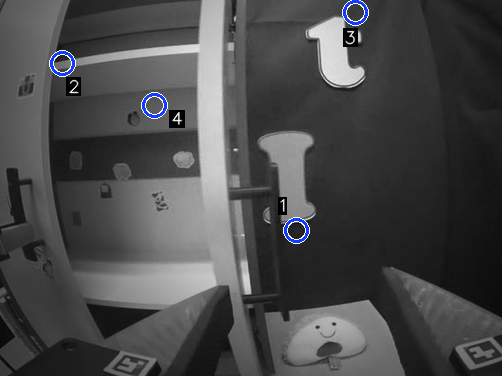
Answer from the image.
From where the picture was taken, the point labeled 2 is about 184 millimeters away.
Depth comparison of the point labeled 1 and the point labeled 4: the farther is the point labeled 1.
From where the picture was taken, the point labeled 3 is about 360 millimeters away.
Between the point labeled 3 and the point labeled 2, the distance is 404 millimeters.
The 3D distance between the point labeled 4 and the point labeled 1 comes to 263 millimeters.
